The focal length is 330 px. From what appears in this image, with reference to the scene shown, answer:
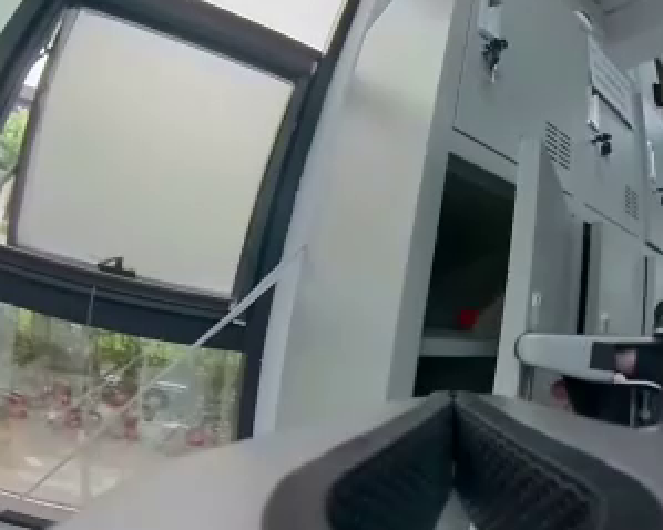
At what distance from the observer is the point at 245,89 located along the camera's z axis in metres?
1.061

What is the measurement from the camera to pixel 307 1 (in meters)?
1.065

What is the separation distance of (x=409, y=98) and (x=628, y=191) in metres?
0.520

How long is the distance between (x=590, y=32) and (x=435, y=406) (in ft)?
2.729

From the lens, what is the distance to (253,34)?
97.3 cm

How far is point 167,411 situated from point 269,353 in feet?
1.152

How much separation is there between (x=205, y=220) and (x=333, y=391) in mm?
798

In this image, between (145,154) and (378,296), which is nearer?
(378,296)

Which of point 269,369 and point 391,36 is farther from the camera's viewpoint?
point 269,369

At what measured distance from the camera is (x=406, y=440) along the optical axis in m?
0.083

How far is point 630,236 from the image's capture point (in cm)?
48.7

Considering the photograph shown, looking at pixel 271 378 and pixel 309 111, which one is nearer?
pixel 271 378

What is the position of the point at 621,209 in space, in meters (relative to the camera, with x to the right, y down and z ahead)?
(0.556, -0.100, 0.481)

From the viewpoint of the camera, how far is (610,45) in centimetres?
103.3

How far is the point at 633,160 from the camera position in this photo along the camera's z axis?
0.507 m

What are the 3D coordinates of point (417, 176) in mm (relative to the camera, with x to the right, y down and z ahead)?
(87, -93, 334)

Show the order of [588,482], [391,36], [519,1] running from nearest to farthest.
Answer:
[588,482]
[519,1]
[391,36]

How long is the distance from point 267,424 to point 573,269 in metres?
0.801

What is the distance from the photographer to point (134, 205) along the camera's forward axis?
39.61 inches

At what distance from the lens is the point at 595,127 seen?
451 millimetres

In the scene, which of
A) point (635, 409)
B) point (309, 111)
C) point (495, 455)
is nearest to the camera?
point (495, 455)

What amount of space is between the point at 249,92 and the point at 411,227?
0.979 meters

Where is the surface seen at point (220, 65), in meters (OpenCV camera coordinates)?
(-0.402, -0.640, 1.034)
